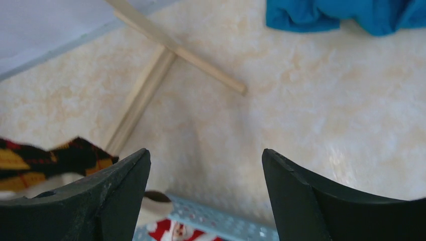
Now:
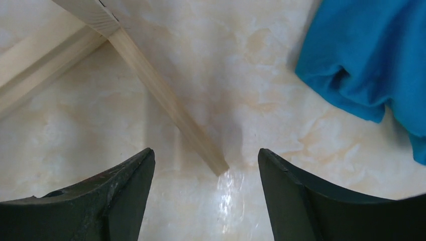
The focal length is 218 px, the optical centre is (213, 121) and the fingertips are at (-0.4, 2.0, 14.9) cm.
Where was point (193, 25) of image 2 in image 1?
[209, 33]
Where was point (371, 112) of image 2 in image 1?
[326, 23]
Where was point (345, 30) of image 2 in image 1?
out of view
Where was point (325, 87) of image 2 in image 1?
[287, 24]
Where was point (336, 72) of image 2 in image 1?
[282, 11]
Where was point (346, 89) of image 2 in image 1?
[296, 17]
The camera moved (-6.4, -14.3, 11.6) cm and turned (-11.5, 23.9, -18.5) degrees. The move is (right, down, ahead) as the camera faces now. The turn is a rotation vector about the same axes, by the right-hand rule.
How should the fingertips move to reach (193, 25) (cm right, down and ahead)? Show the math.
Same point in image 1: (209, 33)
Lens distortion: small
With the camera's turn undone = (209, 33) rotated by (11.5, -23.9, 18.5) degrees = (151, -45)
Parallax in y = -45 - 25 = -70 px
Pixels from centre = -45 - 121 = -166 px
Depth = (focal length * move down - pixels from centre * move ahead) / parallax = (218 * (-14.3) - (-166) * 11.6) / (-70) = (-3117.4 - (-1925.6)) / (-70) = -1191.8 / (-70) = 17.0 cm
Right of the camera = (x - centre x) * depth / focal length = (193 - 213) * 17.0 / 218 = -1.6 cm
Down from the camera = (y - centre y) * depth / focal length = (25 - 121) * 17.0 / 218 = -7.5 cm
Offset = (right, down, depth) - fingertips = (-1.6, -7.5, 17.0) - (-0.4, 2.0, 14.9) = (-1.2, -9.5, 2.1) cm
Is that point where the fingertips would close? no
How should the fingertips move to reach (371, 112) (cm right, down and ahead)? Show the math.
Same point in image 1: (326, 23)
Lens distortion: small
With the camera's turn undone = (326, 23) rotated by (11.5, -23.9, 18.5) degrees = (262, 11)
Parallax in x = 262 - 371 = -109 px
Pixels from centre = 262 - 213 = 49 px
Depth = (focal length * move right - pixels from centre * move ahead) / parallax = (218 * (-6.4) - 49 * 11.6) / (-109) = (-1395.2 - 568.4) / (-109) = -1963.6 / (-109) = 18.0 cm
Right of the camera: about 13.2 cm
Down from the camera: about -0.8 cm
Offset = (right, down, depth) - fingertips = (13.2, -0.8, 18.0) - (-0.4, 2.0, 14.9) = (13.6, -2.8, 3.1) cm
Is that point where the fingertips would close? no
